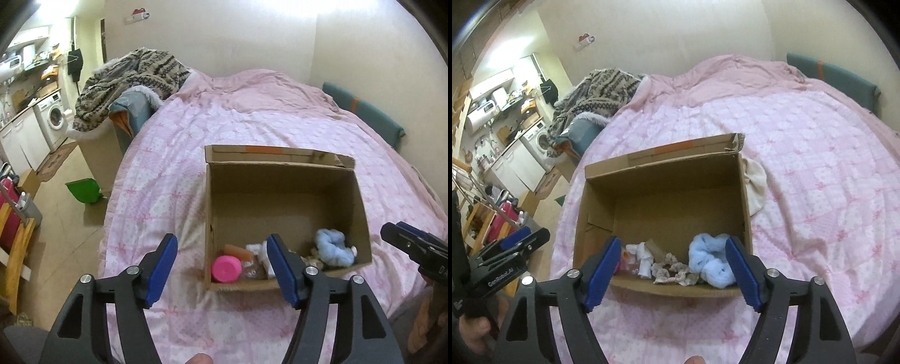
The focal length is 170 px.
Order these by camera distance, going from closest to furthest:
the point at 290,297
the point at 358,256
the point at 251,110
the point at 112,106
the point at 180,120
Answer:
the point at 290,297 < the point at 358,256 < the point at 112,106 < the point at 180,120 < the point at 251,110

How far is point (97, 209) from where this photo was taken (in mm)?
936

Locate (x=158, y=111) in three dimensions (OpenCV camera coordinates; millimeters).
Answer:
(-241, -304, 581)

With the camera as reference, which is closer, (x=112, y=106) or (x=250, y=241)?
(x=250, y=241)

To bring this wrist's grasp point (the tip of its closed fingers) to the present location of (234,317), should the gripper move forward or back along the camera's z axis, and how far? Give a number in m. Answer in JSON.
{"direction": "forward", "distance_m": 0.096}

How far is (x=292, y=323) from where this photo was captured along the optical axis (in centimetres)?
21.0

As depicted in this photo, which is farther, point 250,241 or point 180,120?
point 180,120

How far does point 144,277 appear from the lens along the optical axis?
0.069m

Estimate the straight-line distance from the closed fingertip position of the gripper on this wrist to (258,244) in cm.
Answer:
17.8

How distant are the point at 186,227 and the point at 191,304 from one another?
0.157m

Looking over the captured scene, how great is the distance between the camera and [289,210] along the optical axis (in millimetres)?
340

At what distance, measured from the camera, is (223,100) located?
0.989 m

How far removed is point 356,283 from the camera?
0.189ft

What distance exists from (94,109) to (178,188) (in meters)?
0.579

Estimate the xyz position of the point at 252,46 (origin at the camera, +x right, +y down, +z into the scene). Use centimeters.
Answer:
(29.2, -136.9, 120.3)

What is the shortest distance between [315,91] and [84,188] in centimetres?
189.2

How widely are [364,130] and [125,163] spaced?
1217mm

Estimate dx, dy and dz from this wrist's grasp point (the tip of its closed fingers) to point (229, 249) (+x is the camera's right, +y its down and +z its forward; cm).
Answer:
(1.3, 6.6, 15.1)

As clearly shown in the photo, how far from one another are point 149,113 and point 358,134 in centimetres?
108.5

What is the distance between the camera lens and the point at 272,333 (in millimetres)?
202

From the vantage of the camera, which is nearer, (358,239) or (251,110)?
(358,239)

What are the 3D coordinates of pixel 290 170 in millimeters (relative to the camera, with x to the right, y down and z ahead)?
(117, -35, 275)

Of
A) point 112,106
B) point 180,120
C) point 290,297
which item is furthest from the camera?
point 180,120

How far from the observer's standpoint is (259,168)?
271mm

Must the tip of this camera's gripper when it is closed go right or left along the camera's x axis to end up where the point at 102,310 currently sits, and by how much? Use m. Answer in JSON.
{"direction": "left", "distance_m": 0.060}

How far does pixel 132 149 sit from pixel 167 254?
0.421 meters

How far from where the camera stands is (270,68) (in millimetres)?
1369
